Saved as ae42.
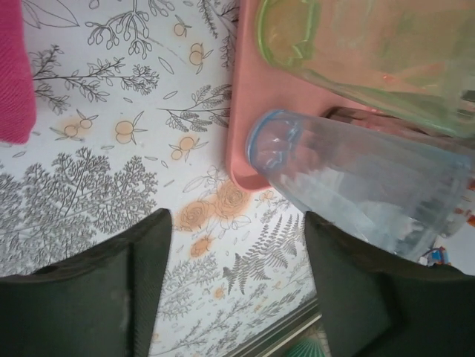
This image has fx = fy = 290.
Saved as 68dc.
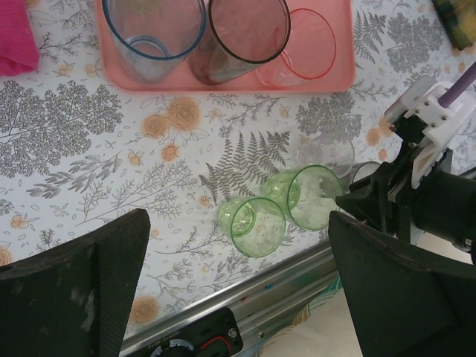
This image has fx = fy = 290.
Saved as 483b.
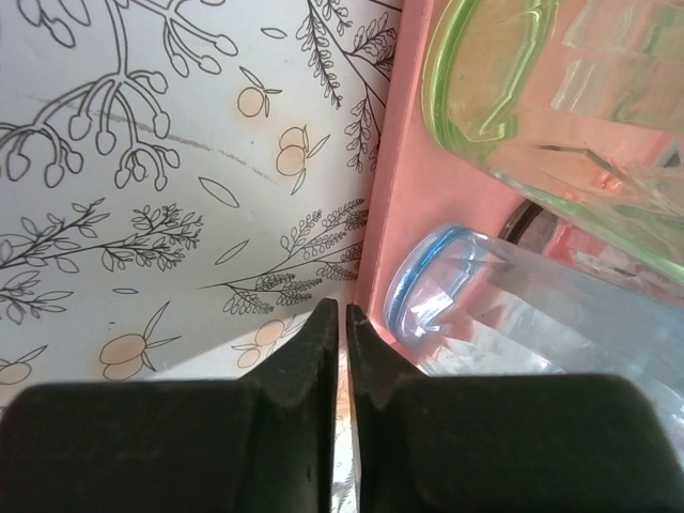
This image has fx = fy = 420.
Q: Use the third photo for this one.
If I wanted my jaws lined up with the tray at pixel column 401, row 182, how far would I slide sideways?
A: right by 2.0 cm
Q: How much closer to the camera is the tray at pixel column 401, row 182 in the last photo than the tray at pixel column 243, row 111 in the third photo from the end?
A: 8.3 cm
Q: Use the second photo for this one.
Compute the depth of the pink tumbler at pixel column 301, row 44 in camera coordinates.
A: 44.6 cm
